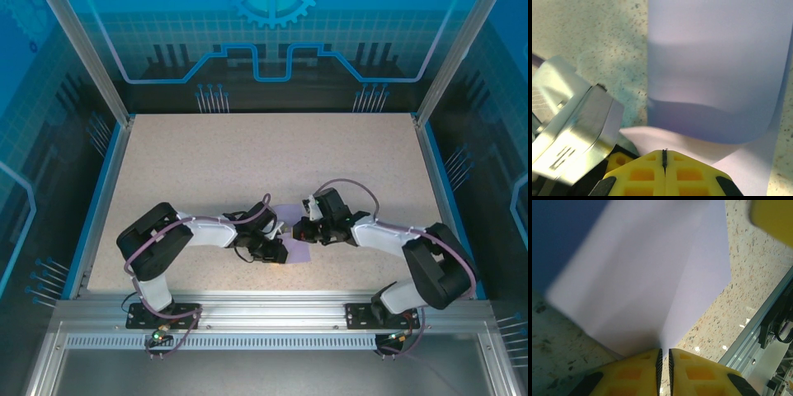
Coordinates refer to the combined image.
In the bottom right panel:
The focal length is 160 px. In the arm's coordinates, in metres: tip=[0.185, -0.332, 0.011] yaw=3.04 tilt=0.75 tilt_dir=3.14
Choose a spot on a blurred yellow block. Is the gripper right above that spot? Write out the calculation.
Blurred yellow block: at (772, 218)
Going straight down, the gripper lands at: (661, 353)
Error right in the image ≈ -0.006 m, after correcting for the viewing angle (in raw pixels, the point is right of the landing spot)
Error up in the image ≈ 0.071 m
Image right, in the arm's axes = (cos(yaw), sin(yaw)) = (cos(3.04), sin(3.04)) = (-0.995, 0.101)
Image up, in the arm's axes = (-sin(yaw), cos(yaw)) = (-0.101, -0.995)
Move = error right × image right + error up × image up = -0.006 × (-0.995, 0.101) + 0.071 × (-0.101, -0.995) = (-0.001, -0.071) m
New position = tip + move = (0.185, -0.332) + (-0.001, -0.071) = (0.184, -0.403) m
Length of the move = √((-0.001)² + (-0.071)²) = 0.071 m
Lined up (within 0.02 m)? 0.071 ≥ 0.02, so no
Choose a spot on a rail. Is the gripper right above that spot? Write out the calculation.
Rail: at (752, 325)
Going straight down, the gripper lands at: (661, 353)
Error right in the image ≈ 0.161 m
Error up in the image ≈ -0.052 m, after correcting for the viewing angle (in raw pixels, the point is above the landing spot)
Image right, in the arm's axes = (cos(yaw), sin(yaw)) = (cos(3.04), sin(3.04)) = (-0.995, 0.101)
Image up, in the arm's axes = (-sin(yaw), cos(yaw)) = (-0.101, -0.995)
Move = error right × image right + error up × image up = 0.161 × (-0.995, 0.101) + (-0.052) × (-0.101, -0.995) = (-0.155, 0.068) m
New position = tip + move = (0.185, -0.332) + (-0.155, 0.068) = (0.030, -0.264) m
Length of the move = √((-0.155)² + 0.068²) = 0.169 m
Lined up (within 0.02 m)? 0.169 ≥ 0.02, so no
